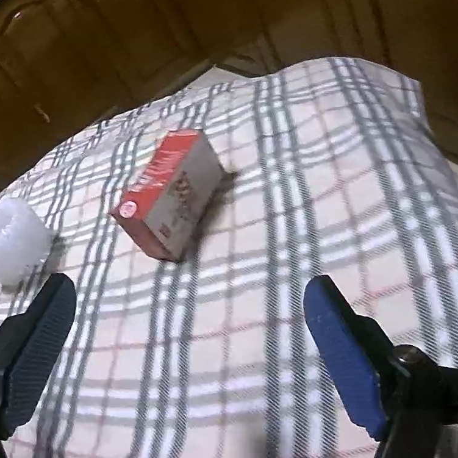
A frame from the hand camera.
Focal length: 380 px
| the red carton maximum length | 9 cm |
| the red carton breadth | 5 cm |
| camera range to the red carton | 24 cm |
